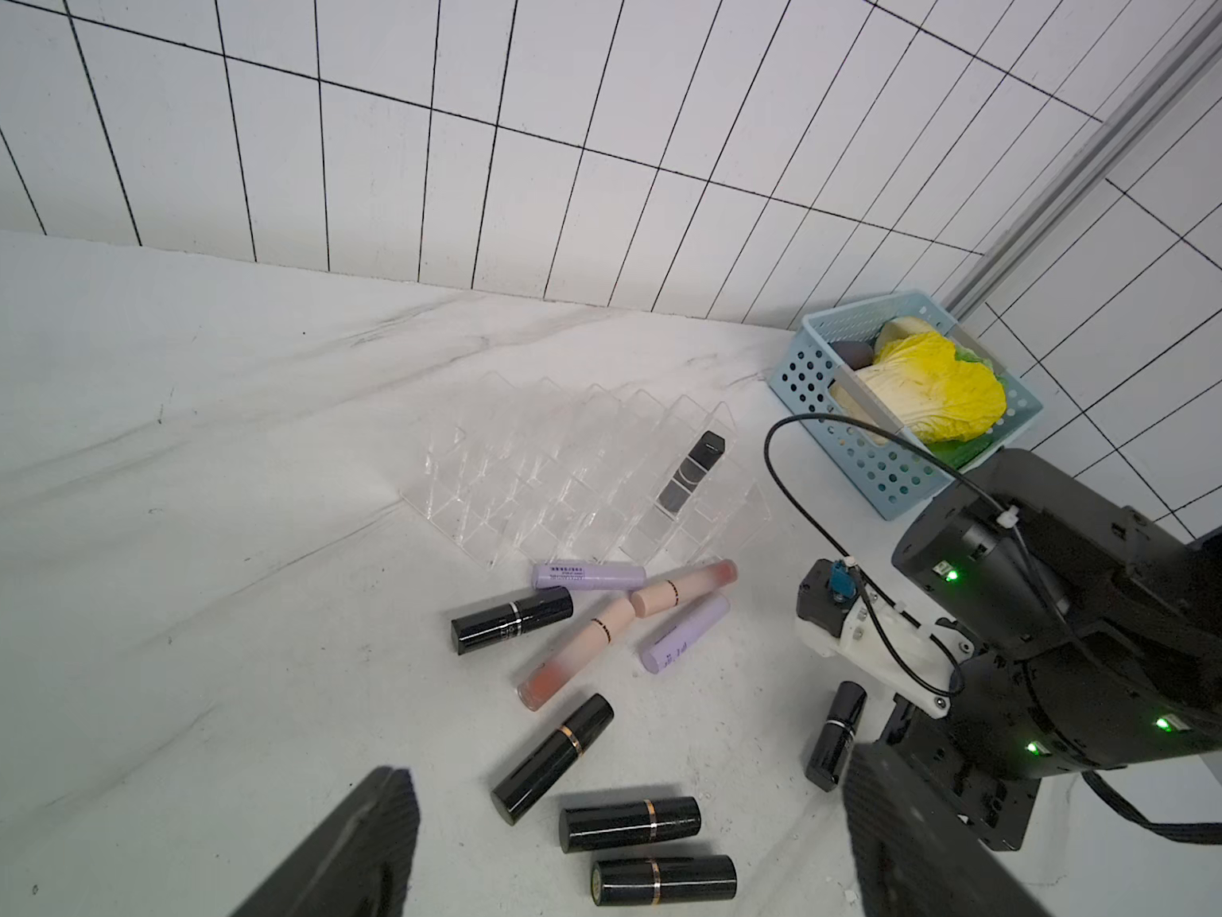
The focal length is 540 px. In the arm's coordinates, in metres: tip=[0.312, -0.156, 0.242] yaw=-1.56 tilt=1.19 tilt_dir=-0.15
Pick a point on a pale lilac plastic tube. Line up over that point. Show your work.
Pale lilac plastic tube: at (676, 641)
Going straight down, the gripper lands at: (431, 891)
Gap right in the picture ≈ 0.137 m
Gap up in the picture ≈ 0.132 m
Picture right, in the arm's axes = (cos(yaw), sin(yaw)) = (cos(-1.56), sin(-1.56)) = (0.011, -1.000)
Picture up, in the arm's axes = (-sin(yaw), cos(yaw)) = (1.000, 0.011)
Move = gap right × picture right + gap up × picture up = 0.137 × (0.011, -1.000) + 0.132 × (1.000, 0.011) = (0.134, -0.136) m
Goal = tip + move = (0.312, -0.156) + (0.134, -0.136) = (0.446, -0.292) m
Distance to move = √(0.134² + (-0.136)²) = 0.191 m
Lined up already (within 0.02 m)? 0.191 ≥ 0.02, so no
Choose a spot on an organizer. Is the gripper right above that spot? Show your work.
Organizer: at (544, 472)
Going straight down, the gripper lands at: (431, 891)
Gap right in the picture ≈ 0.038 m
Gap up in the picture ≈ 0.251 m
Picture right, in the arm's axes = (cos(yaw), sin(yaw)) = (cos(-1.56), sin(-1.56)) = (0.011, -1.000)
Picture up, in the arm's axes = (-sin(yaw), cos(yaw)) = (1.000, 0.011)
Move = gap right × picture right + gap up × picture up = 0.038 × (0.011, -1.000) + 0.251 × (1.000, 0.011) = (0.251, -0.035) m
Goal = tip + move = (0.312, -0.156) + (0.251, -0.035) = (0.563, -0.191) m
Distance to move = √(0.251² + (-0.035)²) = 0.253 m
Lined up (within 0.02 m)? 0.253 ≥ 0.02, so no
